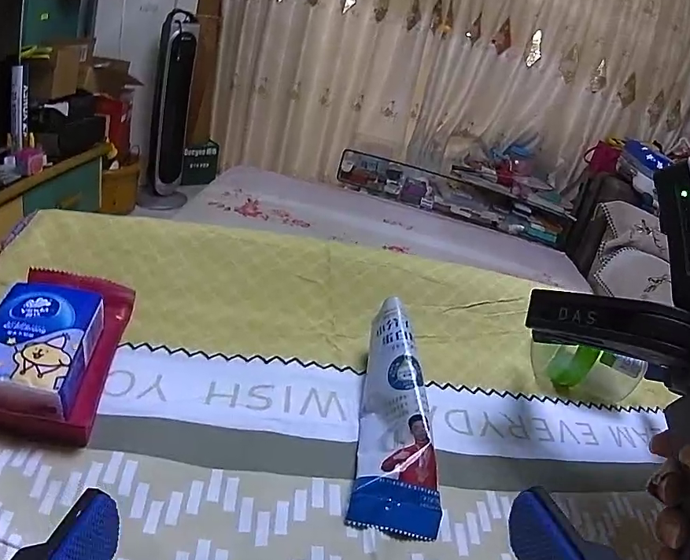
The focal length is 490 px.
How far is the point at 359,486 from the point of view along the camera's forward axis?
0.577 feet

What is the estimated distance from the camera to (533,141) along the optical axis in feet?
8.54

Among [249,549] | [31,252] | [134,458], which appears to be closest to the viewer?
[249,549]

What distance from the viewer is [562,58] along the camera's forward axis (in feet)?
7.64

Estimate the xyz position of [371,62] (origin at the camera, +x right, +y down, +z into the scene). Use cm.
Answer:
(16.5, -122.9, 253.0)

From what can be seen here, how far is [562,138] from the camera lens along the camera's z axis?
2.55 meters

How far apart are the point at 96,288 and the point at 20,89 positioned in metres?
1.66

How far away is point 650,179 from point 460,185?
1.00 m

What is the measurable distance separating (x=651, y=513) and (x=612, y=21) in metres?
2.87

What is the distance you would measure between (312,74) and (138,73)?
0.94 metres

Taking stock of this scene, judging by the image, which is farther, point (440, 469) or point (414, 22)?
point (414, 22)

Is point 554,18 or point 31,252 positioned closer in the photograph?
point 31,252

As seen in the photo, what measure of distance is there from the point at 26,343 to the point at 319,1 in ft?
8.74

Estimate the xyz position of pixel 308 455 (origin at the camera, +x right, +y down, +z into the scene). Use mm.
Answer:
(-15, 75, 197)

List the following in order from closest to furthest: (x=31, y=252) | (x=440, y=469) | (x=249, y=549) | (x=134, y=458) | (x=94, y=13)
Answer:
1. (x=249, y=549)
2. (x=134, y=458)
3. (x=440, y=469)
4. (x=31, y=252)
5. (x=94, y=13)

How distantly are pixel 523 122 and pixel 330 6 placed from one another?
1.24m

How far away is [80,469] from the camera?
159mm

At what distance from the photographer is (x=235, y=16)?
237.8 centimetres

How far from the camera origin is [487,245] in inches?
84.16

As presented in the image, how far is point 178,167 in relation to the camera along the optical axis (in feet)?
7.32

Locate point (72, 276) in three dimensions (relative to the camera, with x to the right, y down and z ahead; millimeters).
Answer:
(-155, -7, 248)

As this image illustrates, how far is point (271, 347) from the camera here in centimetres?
25.7

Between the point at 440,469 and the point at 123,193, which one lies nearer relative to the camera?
the point at 440,469
